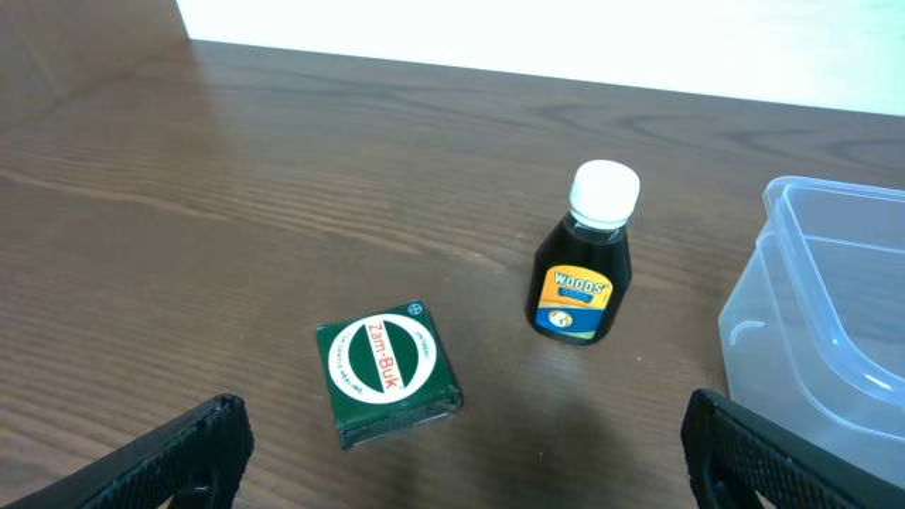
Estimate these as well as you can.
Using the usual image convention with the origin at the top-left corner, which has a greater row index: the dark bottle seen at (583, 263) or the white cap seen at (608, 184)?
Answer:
The dark bottle
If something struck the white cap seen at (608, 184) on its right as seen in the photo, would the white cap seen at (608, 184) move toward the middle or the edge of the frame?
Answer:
The middle
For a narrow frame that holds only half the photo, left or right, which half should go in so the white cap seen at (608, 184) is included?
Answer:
Right
